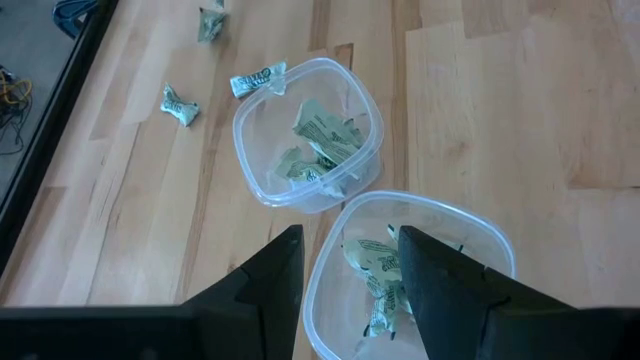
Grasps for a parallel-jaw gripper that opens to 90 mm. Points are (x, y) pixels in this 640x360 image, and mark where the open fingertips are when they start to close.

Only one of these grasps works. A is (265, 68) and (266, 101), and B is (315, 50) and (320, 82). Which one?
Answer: A

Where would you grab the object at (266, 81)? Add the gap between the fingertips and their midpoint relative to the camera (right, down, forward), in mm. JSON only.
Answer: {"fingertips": [[260, 106], [270, 60]], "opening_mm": 50, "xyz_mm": [-51, -90, 291]}

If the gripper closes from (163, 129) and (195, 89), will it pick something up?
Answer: Yes

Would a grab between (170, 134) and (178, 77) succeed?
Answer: Yes

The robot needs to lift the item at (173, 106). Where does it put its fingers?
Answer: [[166, 124], [191, 93]]

